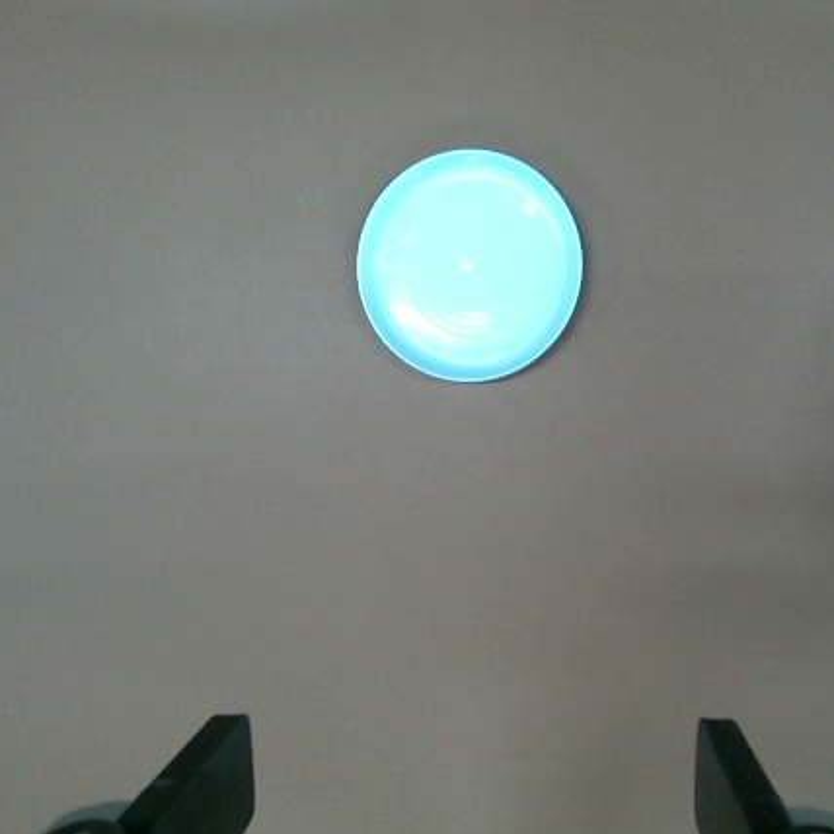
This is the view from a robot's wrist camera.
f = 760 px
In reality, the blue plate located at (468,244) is 7.3 inches wide.
